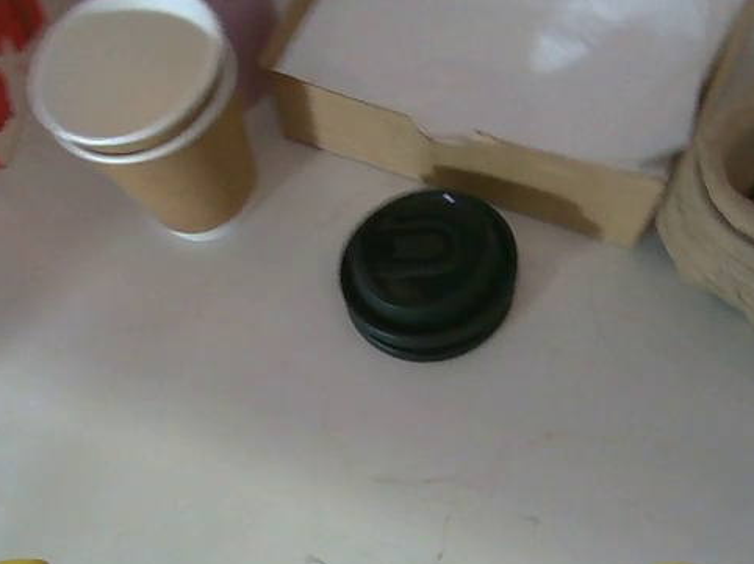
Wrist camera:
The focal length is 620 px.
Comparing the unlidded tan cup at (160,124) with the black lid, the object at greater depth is the black lid.
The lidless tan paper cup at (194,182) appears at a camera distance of 29.6 centimeters.
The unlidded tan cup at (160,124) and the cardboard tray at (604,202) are 20.3 centimeters apart.
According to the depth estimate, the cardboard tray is 28.7 centimeters from the camera.
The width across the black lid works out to 8.5 centimeters.
